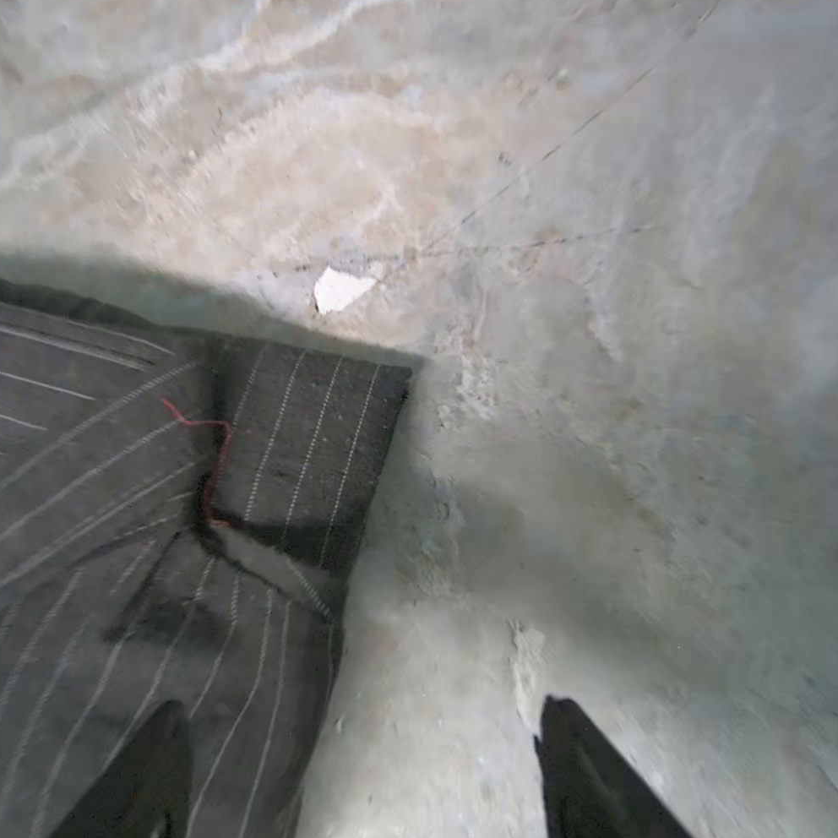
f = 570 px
1. How far away along the pointing direction is the small white chip at pixel column 340, row 287 from the gripper fingertips in meters?
0.127
2. For alignment with the small white chip at pixel column 340, row 287, how should the TCP move across and up or down in its own frame in meters? Positive means right and up.
[-0.004, 0.034]
